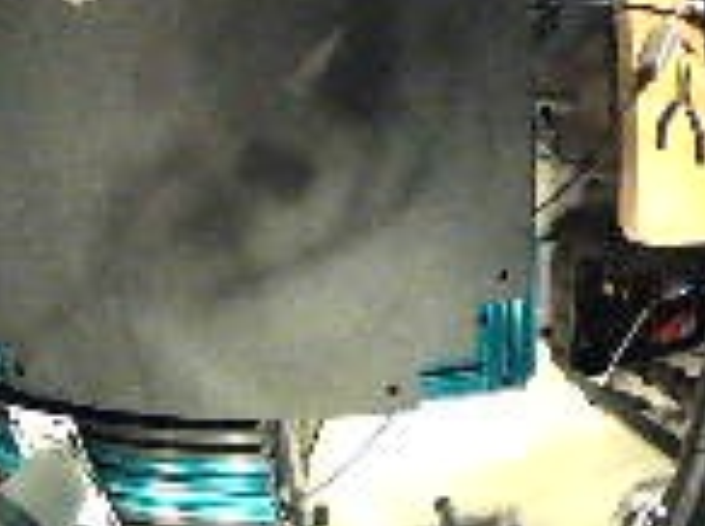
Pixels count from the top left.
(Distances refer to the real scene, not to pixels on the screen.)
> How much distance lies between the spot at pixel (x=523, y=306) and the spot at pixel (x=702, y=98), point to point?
They're about 34.8 centimeters apart.
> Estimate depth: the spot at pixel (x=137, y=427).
39.7 centimeters.
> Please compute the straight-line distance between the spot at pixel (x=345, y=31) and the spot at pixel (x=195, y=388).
approx 31.1 centimeters
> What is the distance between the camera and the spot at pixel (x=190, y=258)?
Close to 28.0 centimeters.
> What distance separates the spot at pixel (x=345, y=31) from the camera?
25.5 centimeters from the camera.
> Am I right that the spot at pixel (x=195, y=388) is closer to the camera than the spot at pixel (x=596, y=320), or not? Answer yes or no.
yes
